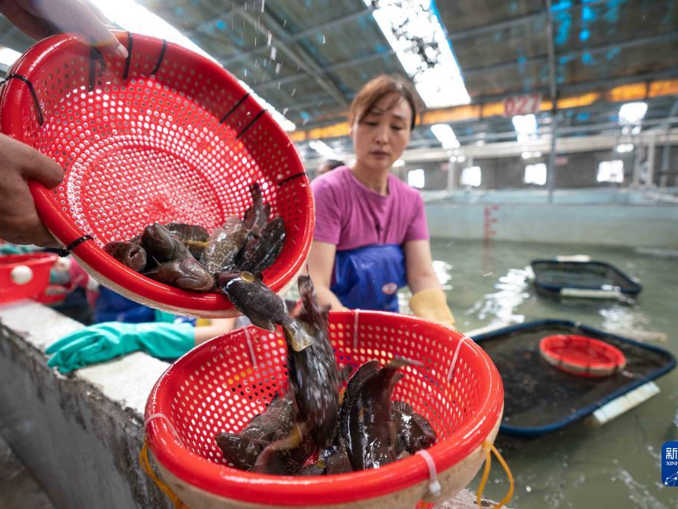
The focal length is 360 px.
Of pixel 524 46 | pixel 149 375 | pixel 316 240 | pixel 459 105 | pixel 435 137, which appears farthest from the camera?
pixel 435 137

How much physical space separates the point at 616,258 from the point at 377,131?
9.08 metres

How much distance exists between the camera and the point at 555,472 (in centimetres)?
194

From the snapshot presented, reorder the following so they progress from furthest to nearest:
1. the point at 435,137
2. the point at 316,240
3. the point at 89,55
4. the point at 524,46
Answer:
the point at 435,137, the point at 524,46, the point at 316,240, the point at 89,55

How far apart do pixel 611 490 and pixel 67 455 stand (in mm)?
2794

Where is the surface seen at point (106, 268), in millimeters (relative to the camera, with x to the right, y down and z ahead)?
(-551, 32, 853)

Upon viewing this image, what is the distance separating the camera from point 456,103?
13627 mm

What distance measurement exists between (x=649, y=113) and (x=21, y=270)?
2022 centimetres

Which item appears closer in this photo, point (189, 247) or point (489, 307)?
point (189, 247)

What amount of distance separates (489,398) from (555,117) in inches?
489

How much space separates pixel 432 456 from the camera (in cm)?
60

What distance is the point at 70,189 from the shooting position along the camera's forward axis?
3.84 ft

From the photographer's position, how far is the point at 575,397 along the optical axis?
2.49 meters

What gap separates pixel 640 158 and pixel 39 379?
1562 cm

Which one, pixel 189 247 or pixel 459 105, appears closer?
pixel 189 247

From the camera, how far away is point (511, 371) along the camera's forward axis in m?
2.82

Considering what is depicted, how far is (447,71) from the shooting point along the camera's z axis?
35.9 feet

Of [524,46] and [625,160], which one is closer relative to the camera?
[524,46]

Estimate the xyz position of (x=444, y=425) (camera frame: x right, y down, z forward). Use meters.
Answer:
(0.33, 0.54, 1.11)

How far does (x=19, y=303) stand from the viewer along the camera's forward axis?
2.72 m

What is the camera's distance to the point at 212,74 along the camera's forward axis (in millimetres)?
1351

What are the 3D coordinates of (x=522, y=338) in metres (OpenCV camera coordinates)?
(1.76, 0.80, 3.36)

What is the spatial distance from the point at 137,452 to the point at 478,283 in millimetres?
6103
